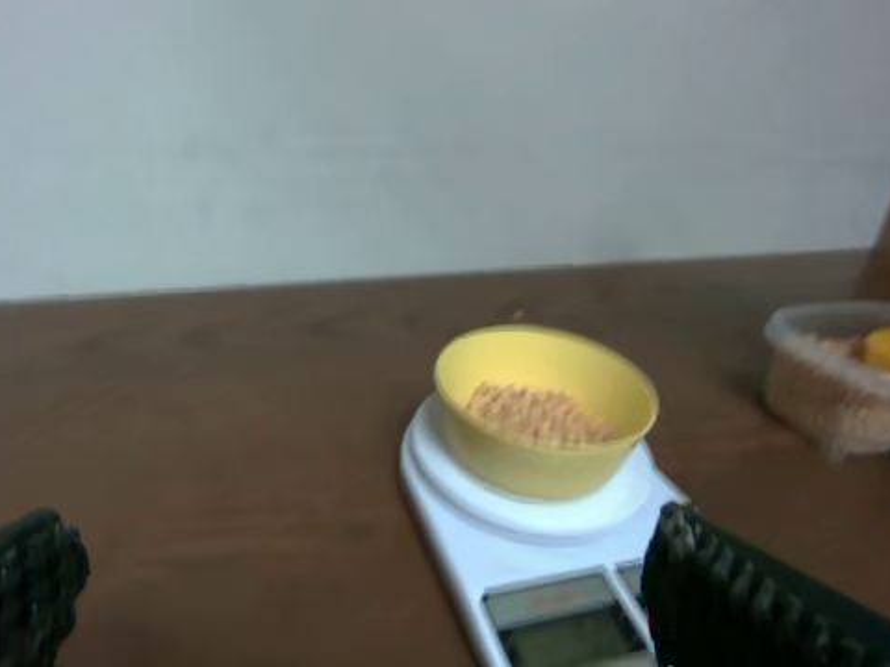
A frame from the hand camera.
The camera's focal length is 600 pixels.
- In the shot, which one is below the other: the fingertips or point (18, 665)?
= point (18, 665)
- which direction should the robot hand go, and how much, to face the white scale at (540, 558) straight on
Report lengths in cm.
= right 8.5, down 15.8
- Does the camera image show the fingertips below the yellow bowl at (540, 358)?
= yes
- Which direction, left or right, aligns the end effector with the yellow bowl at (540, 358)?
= right
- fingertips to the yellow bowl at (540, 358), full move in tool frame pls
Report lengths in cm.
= right 10.9, down 11.1, forward 26.7
